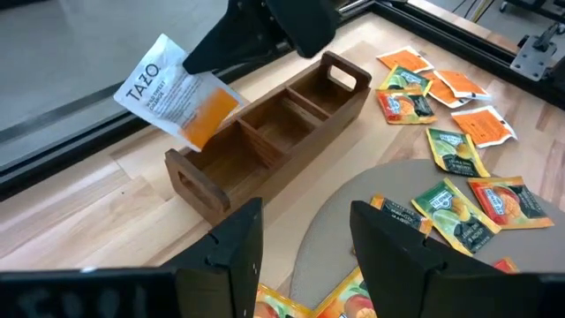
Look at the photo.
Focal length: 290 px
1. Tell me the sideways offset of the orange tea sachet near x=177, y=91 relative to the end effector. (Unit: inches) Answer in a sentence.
To line the gripper up with the orange tea sachet near x=177, y=91, it needs to move 4.0 inches to the left.
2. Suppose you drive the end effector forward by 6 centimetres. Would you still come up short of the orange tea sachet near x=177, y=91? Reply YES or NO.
YES
